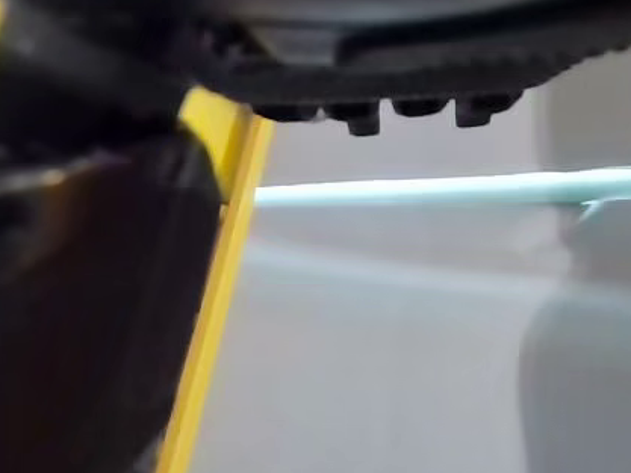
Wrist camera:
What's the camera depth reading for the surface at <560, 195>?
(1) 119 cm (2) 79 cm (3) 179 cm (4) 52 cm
(2) 79 cm
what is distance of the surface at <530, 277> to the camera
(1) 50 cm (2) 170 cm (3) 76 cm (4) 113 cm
(3) 76 cm
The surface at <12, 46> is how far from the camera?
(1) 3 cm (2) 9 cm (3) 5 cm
(3) 5 cm
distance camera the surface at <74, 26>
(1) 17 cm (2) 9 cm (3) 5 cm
(3) 5 cm
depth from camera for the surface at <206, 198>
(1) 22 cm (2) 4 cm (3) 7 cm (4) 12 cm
(3) 7 cm
